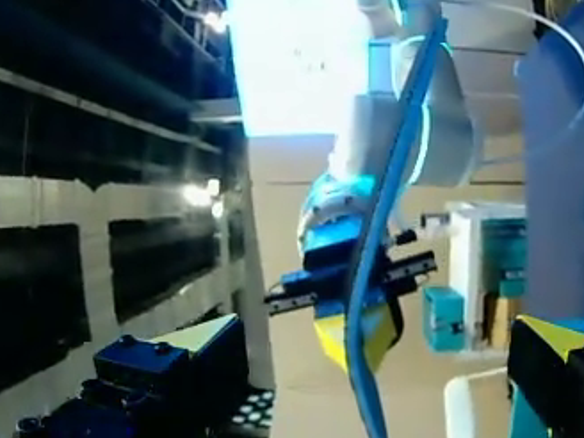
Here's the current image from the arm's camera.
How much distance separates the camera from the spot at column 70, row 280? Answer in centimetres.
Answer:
The depth is 404.4 centimetres.
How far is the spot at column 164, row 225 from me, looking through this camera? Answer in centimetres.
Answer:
574.8 centimetres.
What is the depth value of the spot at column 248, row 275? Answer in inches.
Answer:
The spot at column 248, row 275 sits about 280.2 inches away.
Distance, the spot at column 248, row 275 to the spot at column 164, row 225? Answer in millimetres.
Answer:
About 2034 millimetres, straight-line.
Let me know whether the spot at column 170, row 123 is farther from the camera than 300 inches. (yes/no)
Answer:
No.
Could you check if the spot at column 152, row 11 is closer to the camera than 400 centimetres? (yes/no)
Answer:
No.
